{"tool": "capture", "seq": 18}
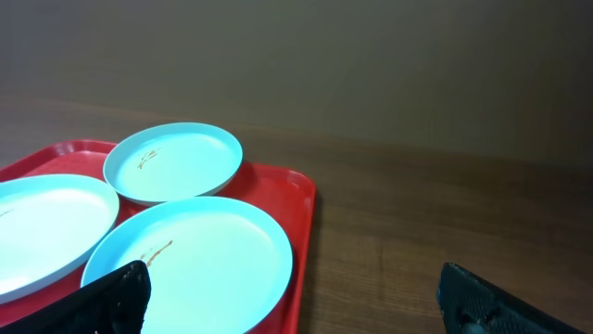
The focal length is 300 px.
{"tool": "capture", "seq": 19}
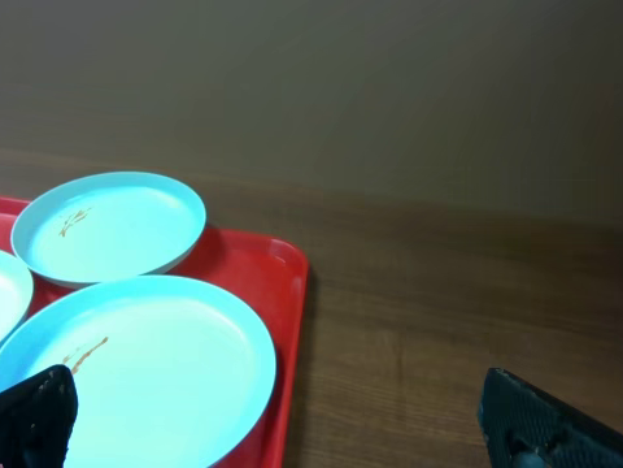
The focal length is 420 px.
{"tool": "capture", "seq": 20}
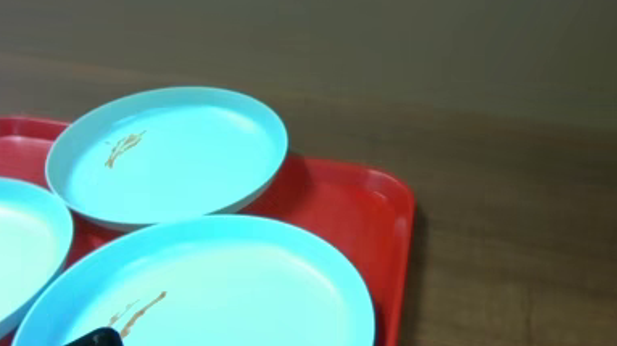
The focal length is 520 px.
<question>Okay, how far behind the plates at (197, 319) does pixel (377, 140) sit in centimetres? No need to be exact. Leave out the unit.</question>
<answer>21</answer>
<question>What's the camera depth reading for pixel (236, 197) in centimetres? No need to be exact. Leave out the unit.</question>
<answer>42</answer>
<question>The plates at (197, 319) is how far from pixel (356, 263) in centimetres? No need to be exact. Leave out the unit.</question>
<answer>11</answer>
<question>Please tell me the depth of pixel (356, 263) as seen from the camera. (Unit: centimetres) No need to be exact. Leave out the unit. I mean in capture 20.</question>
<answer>36</answer>
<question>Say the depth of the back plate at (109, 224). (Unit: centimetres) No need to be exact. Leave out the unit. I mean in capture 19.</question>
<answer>43</answer>
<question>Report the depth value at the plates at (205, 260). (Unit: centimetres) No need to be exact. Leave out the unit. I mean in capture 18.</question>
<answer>31</answer>
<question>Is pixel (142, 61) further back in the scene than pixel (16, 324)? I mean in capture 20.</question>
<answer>Yes.</answer>
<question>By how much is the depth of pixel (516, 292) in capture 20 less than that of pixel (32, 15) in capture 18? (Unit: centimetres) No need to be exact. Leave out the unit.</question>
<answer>24</answer>
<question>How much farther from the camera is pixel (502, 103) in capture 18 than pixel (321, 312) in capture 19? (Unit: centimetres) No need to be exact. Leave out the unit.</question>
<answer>16</answer>
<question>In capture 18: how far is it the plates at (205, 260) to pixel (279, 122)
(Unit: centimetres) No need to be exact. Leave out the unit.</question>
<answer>37</answer>
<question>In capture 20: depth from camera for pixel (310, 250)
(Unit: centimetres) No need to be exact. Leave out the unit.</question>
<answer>35</answer>
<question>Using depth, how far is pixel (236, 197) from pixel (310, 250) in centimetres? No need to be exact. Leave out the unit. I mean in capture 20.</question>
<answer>9</answer>
